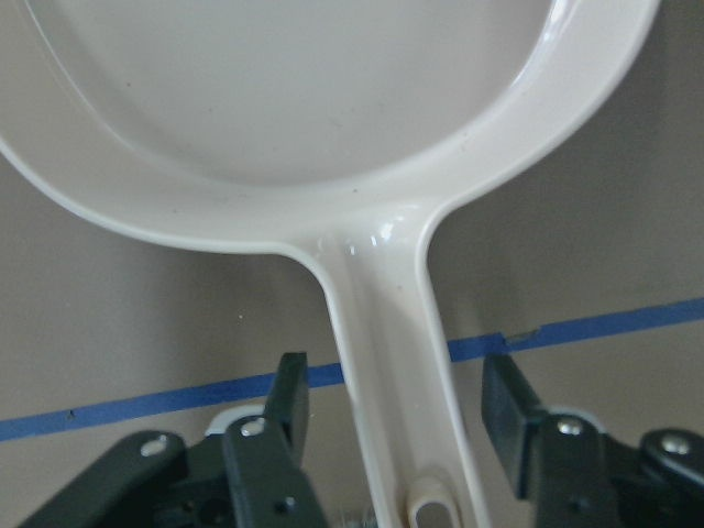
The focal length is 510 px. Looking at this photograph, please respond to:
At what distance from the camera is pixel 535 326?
21.4cm

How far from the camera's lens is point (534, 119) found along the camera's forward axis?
0.18m

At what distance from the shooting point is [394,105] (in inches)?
8.01

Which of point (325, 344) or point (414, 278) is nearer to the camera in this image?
point (414, 278)

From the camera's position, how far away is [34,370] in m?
0.21

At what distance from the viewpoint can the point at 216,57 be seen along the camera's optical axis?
0.20m

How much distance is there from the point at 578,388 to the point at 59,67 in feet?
0.80

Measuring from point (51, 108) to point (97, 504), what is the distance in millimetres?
151

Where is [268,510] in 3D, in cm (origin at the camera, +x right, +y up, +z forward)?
(-1.4, -4.0, 8.1)

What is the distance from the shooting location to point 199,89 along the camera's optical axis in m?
0.20

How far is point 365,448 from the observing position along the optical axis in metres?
0.15

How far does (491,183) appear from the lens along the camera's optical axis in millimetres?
163

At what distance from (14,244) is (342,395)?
0.488ft

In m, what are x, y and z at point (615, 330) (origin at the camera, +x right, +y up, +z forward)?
(0.109, -0.029, 0.215)

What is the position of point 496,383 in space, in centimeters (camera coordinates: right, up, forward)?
(3.6, -3.1, 13.0)

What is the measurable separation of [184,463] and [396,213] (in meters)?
0.10

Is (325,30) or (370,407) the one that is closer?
(370,407)

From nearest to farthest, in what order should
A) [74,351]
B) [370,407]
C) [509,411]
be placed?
[509,411], [370,407], [74,351]

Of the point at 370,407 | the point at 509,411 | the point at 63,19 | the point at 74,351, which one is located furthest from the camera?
the point at 74,351

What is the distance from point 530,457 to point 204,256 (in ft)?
0.49

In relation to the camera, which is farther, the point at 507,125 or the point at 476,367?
the point at 476,367

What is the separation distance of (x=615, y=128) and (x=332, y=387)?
0.16 m

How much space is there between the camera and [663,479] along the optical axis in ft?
0.31
